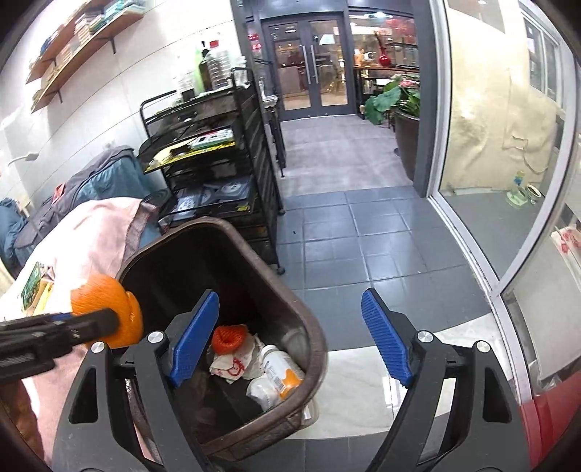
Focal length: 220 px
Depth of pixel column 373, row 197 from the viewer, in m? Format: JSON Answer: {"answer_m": 1.433}
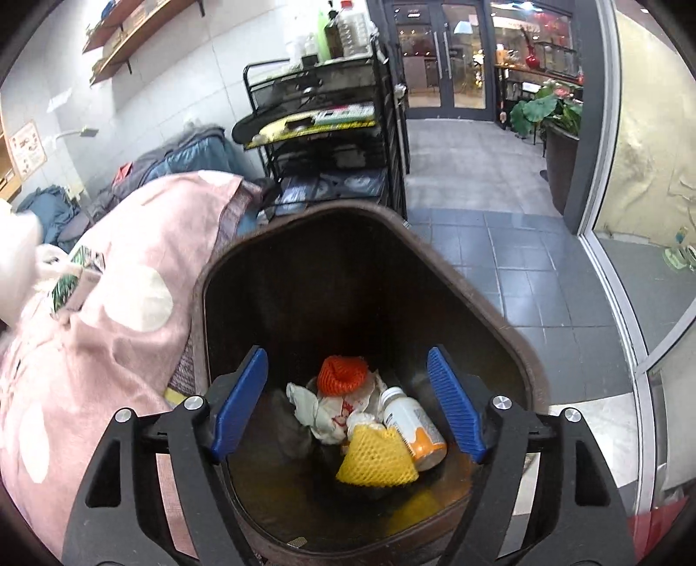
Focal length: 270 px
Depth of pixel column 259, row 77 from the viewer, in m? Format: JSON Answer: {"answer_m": 0.895}
